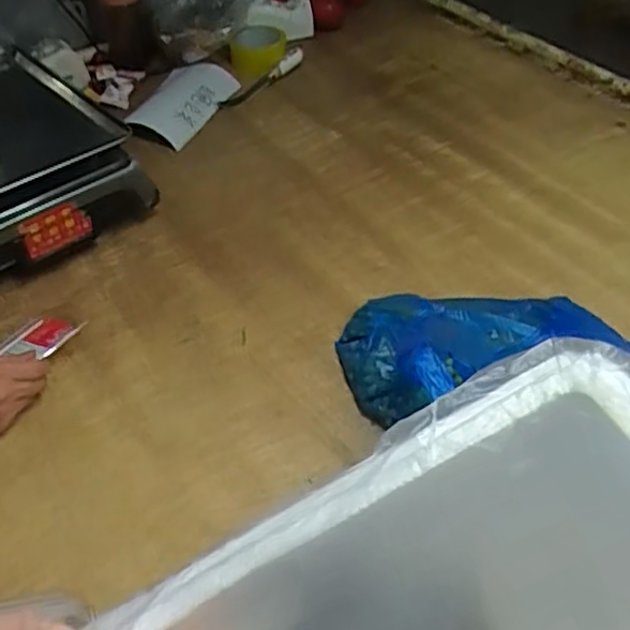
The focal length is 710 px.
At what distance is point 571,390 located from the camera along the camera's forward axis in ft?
1.116

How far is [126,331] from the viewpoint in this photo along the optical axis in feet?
2.628

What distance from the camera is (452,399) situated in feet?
1.147

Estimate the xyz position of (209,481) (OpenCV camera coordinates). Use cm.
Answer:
(-10.0, 15.7, 67.1)

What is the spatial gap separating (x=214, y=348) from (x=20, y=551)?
28.0 cm

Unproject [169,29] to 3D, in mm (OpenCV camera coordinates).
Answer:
(-236, -464, 1138)

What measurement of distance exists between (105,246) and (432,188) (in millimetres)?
454

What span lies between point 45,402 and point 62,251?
20.6 centimetres

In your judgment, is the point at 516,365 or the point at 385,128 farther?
the point at 385,128

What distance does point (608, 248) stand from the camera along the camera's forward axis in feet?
2.999

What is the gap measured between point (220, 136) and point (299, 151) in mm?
122

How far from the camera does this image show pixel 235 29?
1.204 m

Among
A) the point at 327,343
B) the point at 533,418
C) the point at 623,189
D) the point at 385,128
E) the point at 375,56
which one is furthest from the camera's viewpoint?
the point at 375,56

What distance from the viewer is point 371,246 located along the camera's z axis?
35.09 inches

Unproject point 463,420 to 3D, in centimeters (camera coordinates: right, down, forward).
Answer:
(7.2, 5.1, 35.0)

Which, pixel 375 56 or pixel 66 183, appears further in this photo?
pixel 375 56

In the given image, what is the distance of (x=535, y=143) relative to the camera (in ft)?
3.558

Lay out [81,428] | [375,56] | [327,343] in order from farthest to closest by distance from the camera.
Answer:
[375,56] → [327,343] → [81,428]

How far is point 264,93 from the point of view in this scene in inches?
45.45

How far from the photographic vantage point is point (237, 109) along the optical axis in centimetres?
111.4

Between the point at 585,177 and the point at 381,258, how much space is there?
35.6 cm

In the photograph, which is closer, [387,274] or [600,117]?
[387,274]

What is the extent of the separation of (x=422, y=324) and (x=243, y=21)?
2.446ft
